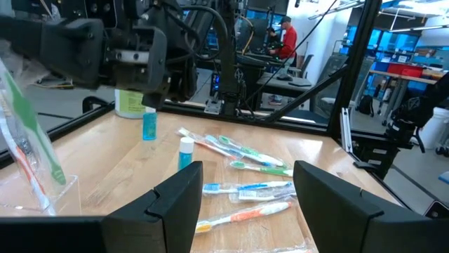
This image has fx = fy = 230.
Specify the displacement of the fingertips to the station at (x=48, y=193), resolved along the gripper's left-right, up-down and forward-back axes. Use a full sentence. Getting the fingertips onto the station at (x=48, y=193) requires moving 194mm to the left, 87mm down and 99mm forward.
